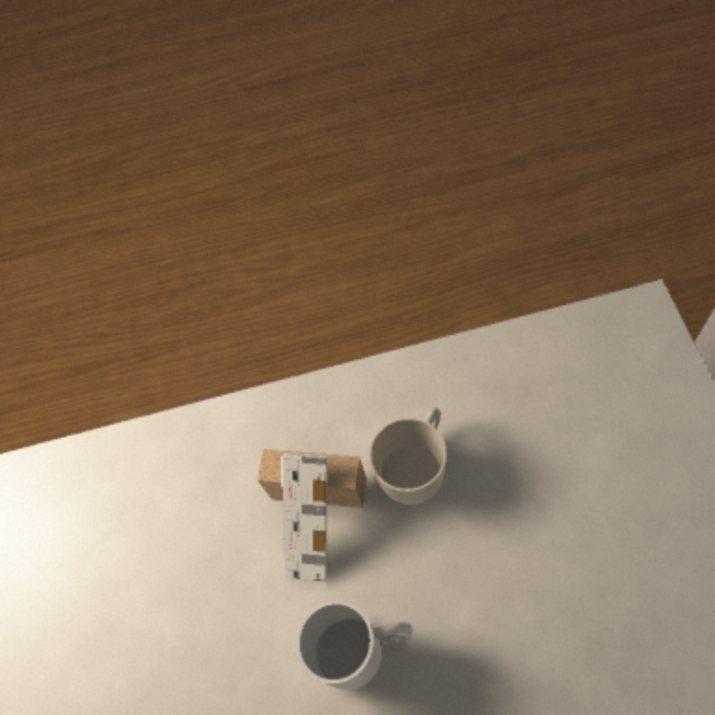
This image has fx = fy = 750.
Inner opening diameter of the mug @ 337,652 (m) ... 0.069
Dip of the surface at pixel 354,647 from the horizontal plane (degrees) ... 0
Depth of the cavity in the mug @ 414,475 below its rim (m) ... 0.069
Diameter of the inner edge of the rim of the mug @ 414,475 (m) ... 0.082
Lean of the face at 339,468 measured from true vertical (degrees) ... 90
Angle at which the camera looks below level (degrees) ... 62
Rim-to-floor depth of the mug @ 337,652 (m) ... 0.098
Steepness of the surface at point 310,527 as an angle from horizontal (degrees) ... 42
